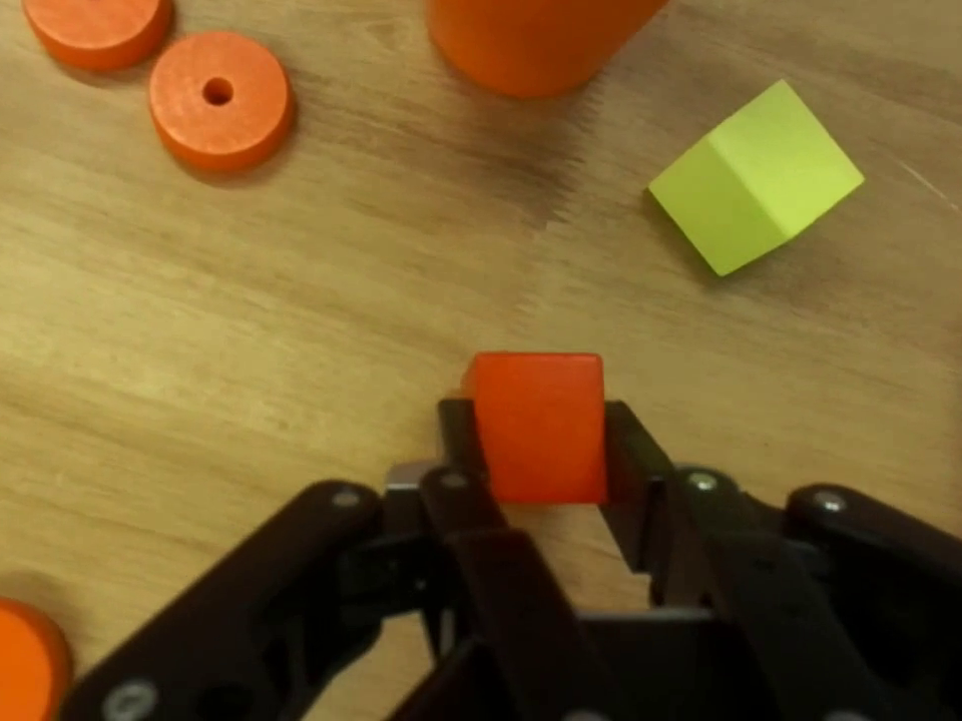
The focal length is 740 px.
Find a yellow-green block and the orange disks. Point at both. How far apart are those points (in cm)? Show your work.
Yellow-green block: pixel (757, 179), depth ≈ 18.4 cm
Orange disks: pixel (239, 119), depth ≈ 19.1 cm
Gap across the image ≈ 13.2 cm
Depth gap = 19.1 - 18.4 = 0.7 cm
Straight-line distance = sqrt(gap across the image^2 + depth gap^2) = sqrt(13.2^2 + 0.7^2) = 13.2 cm
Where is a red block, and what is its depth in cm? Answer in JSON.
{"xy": [539, 401], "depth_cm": 16.1}
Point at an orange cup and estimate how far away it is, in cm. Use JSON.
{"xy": [534, 42], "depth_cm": 17.6}
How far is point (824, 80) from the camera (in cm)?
22.5
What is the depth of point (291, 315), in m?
0.20
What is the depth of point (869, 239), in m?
0.22
